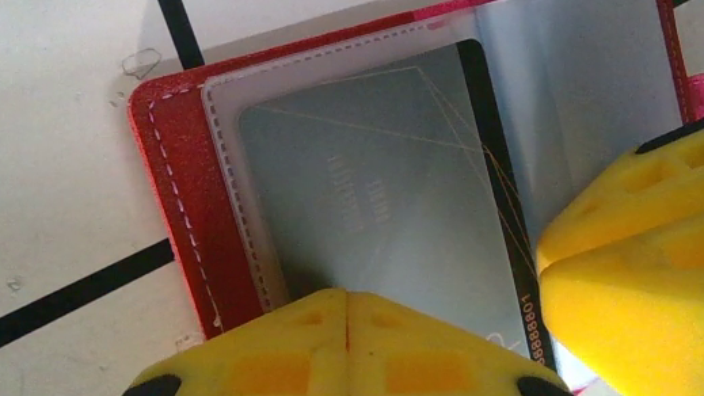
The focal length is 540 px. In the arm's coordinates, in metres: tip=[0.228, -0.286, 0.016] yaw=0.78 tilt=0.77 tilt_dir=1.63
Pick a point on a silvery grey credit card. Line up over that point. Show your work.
Silvery grey credit card: at (381, 170)
Where the gripper would land: (315, 309)
Offset right in the image ≈ 0.009 m
Offset up in the image ≈ 0.026 m
Image right, in the arm's axes = (cos(yaw), sin(yaw)) = (cos(0.78), sin(0.78)) = (0.711, 0.703)
Image up, in the arm's axes = (-sin(yaw), cos(yaw)) = (-0.703, 0.711)
Move = offset right * image right + offset up * image up = 0.009 * (0.711, 0.703) + 0.026 * (-0.703, 0.711) = (-0.012, 0.025) m
Goal = tip + move = (0.228, -0.286) + (-0.012, 0.025) = (0.216, -0.261) m
Length of the move = sqrt((-0.012)^2 + 0.025^2) = 0.028 m
Lined up to begin with (within 0.02 m)? 0.028 >= 0.02, so no
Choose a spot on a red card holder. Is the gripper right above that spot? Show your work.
Red card holder: at (167, 109)
Where the gripper would land: (315, 309)
Offset right in the image ≈ -0.030 m
Offset up in the image ≈ 0.035 m
Image right, in the arm's axes = (cos(yaw), sin(yaw)) = (cos(0.78), sin(0.78)) = (0.711, 0.703)
Image up, in the arm's axes = (-sin(yaw), cos(yaw)) = (-0.703, 0.711)
Move = offset right * image right + offset up * image up = -0.030 * (0.711, 0.703) + 0.035 * (-0.703, 0.711) = (-0.046, 0.004) m
Goal = tip + move = (0.228, -0.286) + (-0.046, 0.004) = (0.182, -0.282) m
Length of the move = sqrt((-0.046)^2 + 0.004^2) = 0.046 m
Lined up (within 0.02 m)? 0.046 >= 0.02, so no
